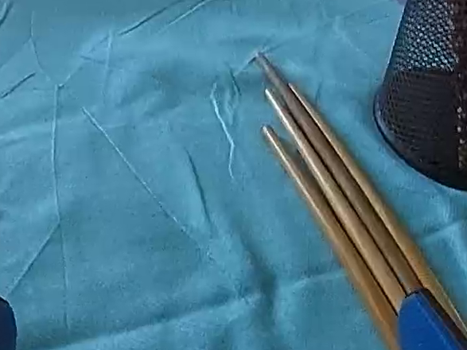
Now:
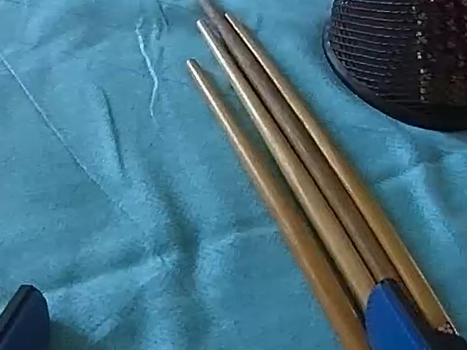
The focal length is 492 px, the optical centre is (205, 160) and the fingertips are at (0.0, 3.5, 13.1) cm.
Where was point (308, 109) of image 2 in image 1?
[363, 172]
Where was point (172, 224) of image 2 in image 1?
[254, 270]
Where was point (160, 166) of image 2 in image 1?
[241, 219]
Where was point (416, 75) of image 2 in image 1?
[456, 145]
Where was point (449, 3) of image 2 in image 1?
out of view
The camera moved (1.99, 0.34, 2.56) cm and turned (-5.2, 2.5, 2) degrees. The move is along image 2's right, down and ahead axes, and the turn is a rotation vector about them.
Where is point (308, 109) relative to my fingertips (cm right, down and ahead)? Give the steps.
Same point in image 1: (363, 172)
Lens distortion: too large to triangulate
Depth: about 17.3 cm
Right of the camera = (x - centre x) * depth / focal length = (308 - 205) * 17.3 / 492 = 3.6 cm
Down from the camera = (y - centre y) * depth / focal length = (109 - 160) * 17.3 / 492 = -1.8 cm
From the fingertips = (right, down, depth) - fingertips = (3.6, -1.8, 17.3) - (0.0, 3.5, 13.1) = (3.6, -5.3, 4.2) cm
Between the fingers? no
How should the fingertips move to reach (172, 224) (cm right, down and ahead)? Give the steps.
Same point in image 1: (254, 270)
Lens distortion: small
Corrected for the turn = (254, 270) rotated by (5.2, -2.5, -2) degrees = (235, 222)
Disparity in x = 235 - 172 = 63 px
Pixels from centre = 235 - 205 = 30 px
Depth = (focal length * move right - pixels from centre * move ahead) / disparity = (492 * 1.99 - 30 * 2.56) / 63 = (979.08 - 76.8) / 63 = 902.28 / 63 = 14.3 cm
Right of the camera = (x - centre x) * depth / focal length = (172 - 205) * 14.3 / 492 = -1.0 cm
Down from the camera = (y - centre y) * depth / focal length = (224 - 160) * 14.3 / 492 = 1.9 cm
From the fingertips = (right, down, depth) - fingertips = (-1.0, 1.9, 14.3) - (0.0, 3.5, 13.1) = (-1.0, -1.6, 1.2) cm
Between the fingers? no
